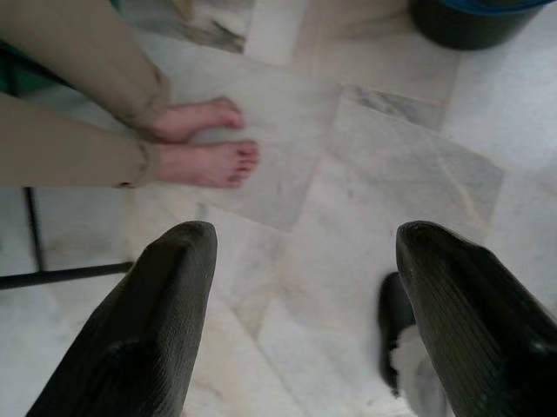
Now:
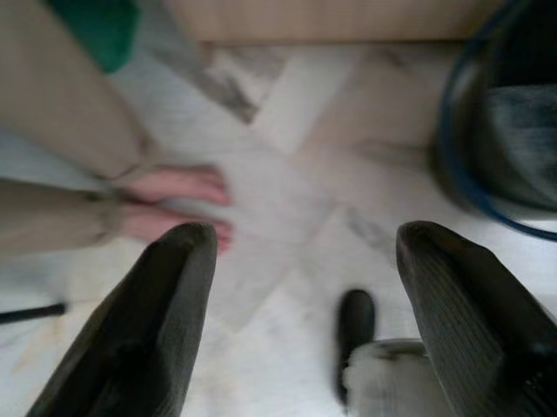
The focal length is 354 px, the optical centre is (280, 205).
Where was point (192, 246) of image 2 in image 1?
on the gripper
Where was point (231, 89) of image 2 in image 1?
[217, 29]
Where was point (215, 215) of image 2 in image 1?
[236, 138]
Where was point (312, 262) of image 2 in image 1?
[338, 146]
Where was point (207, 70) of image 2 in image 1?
[191, 22]
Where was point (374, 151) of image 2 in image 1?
[362, 34]
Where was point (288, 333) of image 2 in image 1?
[337, 215]
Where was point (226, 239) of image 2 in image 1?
[252, 153]
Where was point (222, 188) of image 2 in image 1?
[236, 111]
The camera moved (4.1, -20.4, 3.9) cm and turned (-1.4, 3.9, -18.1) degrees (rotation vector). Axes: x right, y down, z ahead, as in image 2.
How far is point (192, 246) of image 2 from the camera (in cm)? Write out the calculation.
Match in image 1: it moves with the camera, so can't triangulate
Estimated depth ≈ 7.7 cm
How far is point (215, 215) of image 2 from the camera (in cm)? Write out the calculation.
Match in image 1: (236, 138)
Lens distortion: small
Without the rotation = (236, 138) rotated by (1.4, -3.9, 18.1) degrees = (236, 114)
Disparity in y = 114 − 215 = -101 px
Pixels from centre = 114 − 205 = -91 px
Depth = (focal length × move down − pixels from centre × move ahead) ÷ disparity = (354 × (-20.4) − (-91) × 3.9) ÷ (-101) = (-7221.6 − (-354.9)) ÷ (-101) = -6866.7 ÷ (-101) = 68.0 cm
